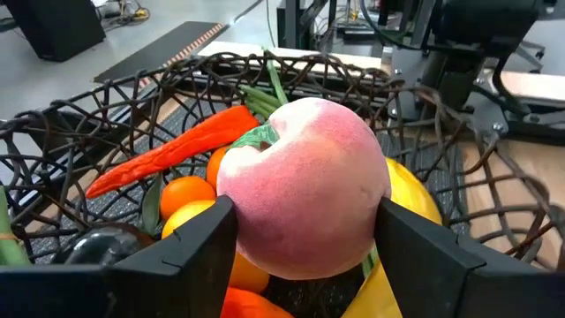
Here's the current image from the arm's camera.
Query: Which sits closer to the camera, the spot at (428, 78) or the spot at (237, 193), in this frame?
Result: The spot at (237, 193).
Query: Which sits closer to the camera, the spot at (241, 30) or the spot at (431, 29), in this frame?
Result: The spot at (431, 29).
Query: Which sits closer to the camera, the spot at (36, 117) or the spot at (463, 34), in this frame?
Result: The spot at (36, 117).
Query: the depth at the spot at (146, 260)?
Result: Its depth is about 61 millimetres.
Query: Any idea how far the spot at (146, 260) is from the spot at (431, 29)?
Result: Roughly 325 millimetres.
